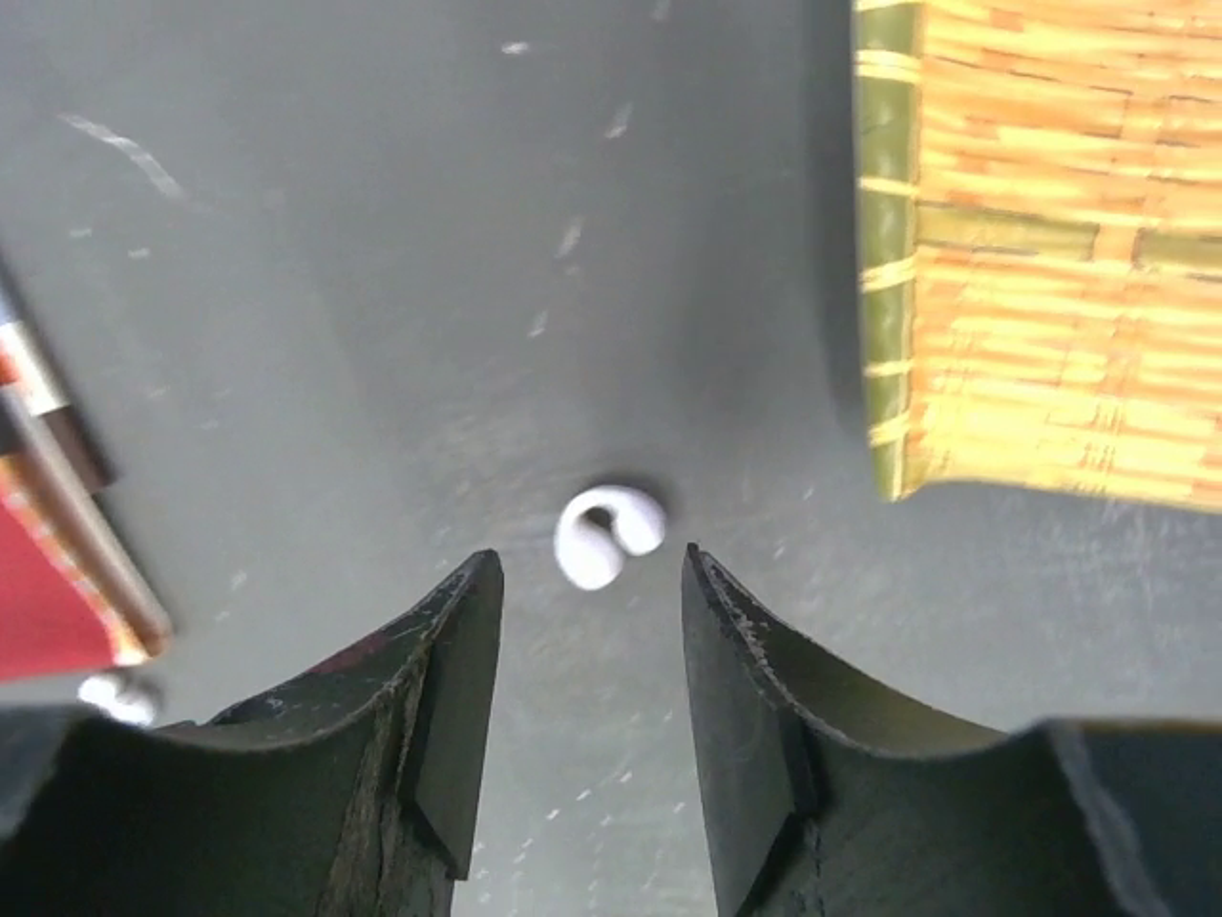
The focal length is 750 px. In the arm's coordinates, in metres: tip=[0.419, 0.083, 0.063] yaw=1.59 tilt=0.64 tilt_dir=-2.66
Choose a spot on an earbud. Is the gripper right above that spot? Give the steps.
Earbud: pixel (587, 553)
Spot straight below the gripper: (652, 490)
Error right in the image ~ -0.015 m
Error up in the image ~ -0.016 m
Image right, in the arm's axes = (cos(yaw), sin(yaw)) = (cos(1.59), sin(1.59)) = (-0.019, 1.000)
Image up, in the arm's axes = (-sin(yaw), cos(yaw)) = (-1.000, -0.019)
Move = error right * image right + error up * image up = -0.015 * (-0.019, 1.000) + (-0.016) * (-1.000, -0.019) = (0.016, -0.015) m
Goal = tip + move = (0.419, 0.083) + (0.016, -0.015) = (0.435, 0.068) m
Distance to move = sqrt(0.016**2 + (-0.015)**2) = 0.022 m
Lined up (within 0.02 m)? 0.022 >= 0.02, so no
